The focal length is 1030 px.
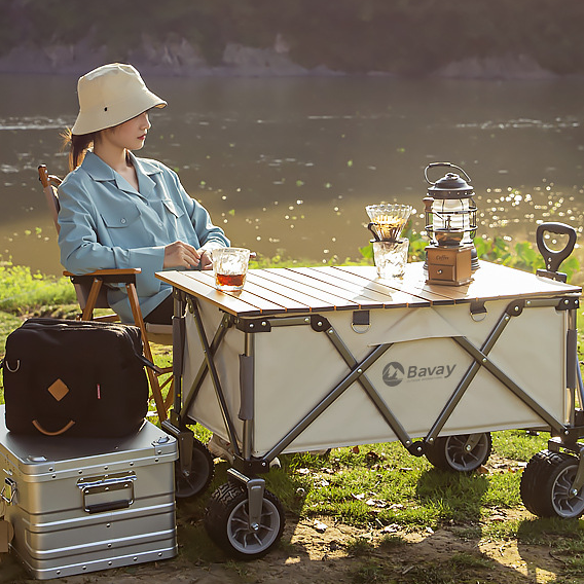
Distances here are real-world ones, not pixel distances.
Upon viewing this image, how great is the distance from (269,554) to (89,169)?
5.40 feet

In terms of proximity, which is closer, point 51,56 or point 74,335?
point 74,335

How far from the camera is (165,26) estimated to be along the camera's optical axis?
184ft

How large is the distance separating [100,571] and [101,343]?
0.64m

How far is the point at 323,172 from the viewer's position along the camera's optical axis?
72.2 feet

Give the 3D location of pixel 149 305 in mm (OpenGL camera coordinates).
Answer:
(-534, -52, -3847)

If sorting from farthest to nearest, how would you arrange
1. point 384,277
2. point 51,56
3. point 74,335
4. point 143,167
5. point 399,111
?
point 51,56 > point 399,111 > point 143,167 > point 384,277 > point 74,335

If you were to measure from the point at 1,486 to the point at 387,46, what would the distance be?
5739 centimetres

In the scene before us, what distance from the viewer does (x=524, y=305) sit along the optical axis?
10.3 ft

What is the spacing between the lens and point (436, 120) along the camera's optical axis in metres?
33.9

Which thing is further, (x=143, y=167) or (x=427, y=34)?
(x=427, y=34)

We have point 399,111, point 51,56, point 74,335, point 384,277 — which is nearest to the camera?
point 74,335

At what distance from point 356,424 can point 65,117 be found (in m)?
31.7

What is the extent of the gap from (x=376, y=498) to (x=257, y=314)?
3.38ft

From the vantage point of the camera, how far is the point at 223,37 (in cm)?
5561

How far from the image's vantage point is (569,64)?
58522 millimetres

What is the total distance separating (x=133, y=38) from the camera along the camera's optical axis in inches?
2171

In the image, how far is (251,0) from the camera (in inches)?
2330

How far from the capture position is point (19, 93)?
42481mm

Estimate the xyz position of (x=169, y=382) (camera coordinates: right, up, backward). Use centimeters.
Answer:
(-50, -37, -419)

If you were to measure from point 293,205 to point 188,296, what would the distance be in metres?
13.6

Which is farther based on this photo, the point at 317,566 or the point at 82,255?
the point at 82,255

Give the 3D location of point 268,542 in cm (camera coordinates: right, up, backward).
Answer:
(-7, -73, -300)
